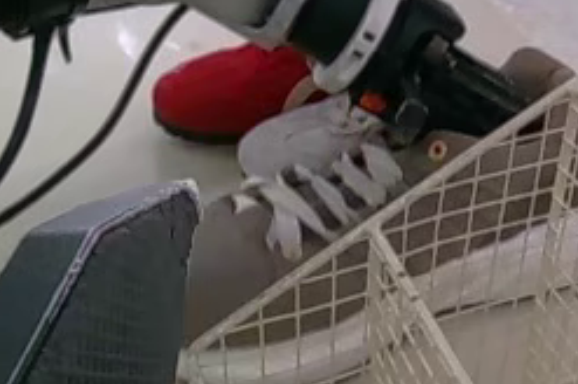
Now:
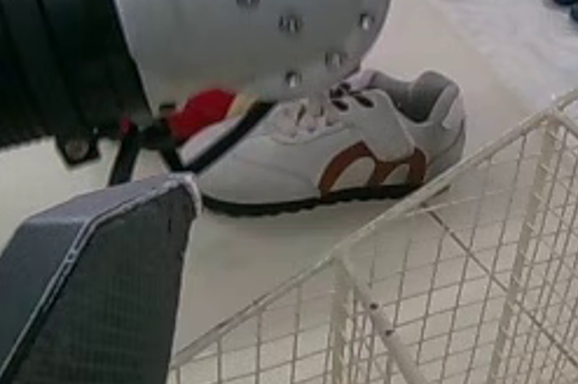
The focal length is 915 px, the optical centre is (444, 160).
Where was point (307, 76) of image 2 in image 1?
moved
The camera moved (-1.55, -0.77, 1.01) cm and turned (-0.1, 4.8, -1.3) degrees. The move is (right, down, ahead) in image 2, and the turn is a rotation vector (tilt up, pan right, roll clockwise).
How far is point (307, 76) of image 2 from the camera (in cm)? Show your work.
Match in image 1: it moved, so can't triangulate
Estimated depth: about 22.9 cm
